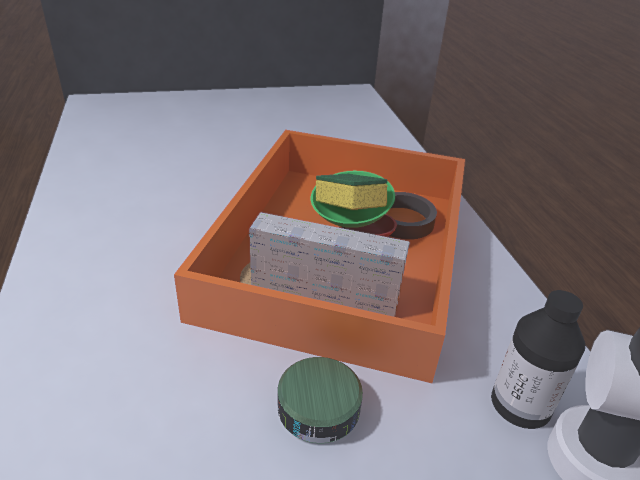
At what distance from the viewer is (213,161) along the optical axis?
967 mm

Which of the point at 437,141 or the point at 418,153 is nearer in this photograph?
the point at 418,153

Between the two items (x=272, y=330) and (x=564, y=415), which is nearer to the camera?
(x=564, y=415)

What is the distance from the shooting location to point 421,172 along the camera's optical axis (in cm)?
88.2

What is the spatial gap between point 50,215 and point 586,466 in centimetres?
75.7

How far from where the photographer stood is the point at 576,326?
0.495 m

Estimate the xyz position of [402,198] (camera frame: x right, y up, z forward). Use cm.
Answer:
(13.1, 6.6, 85.9)

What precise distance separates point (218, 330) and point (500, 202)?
169.1 centimetres

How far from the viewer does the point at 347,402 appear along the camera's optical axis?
524 mm

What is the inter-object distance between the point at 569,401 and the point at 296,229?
356 mm

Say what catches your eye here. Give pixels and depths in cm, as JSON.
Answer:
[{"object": "sponge", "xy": [351, 191], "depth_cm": 69.3}, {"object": "bottle", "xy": [540, 362], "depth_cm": 49.9}]

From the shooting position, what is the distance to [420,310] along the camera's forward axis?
26.77 inches

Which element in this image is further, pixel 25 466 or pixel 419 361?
pixel 419 361

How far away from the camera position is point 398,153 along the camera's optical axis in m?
0.874

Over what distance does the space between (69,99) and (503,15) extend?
4.211 metres

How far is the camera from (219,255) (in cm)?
69.8

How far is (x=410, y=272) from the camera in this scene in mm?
740

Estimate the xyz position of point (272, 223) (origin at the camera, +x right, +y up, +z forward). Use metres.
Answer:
(-0.057, 0.020, 0.654)
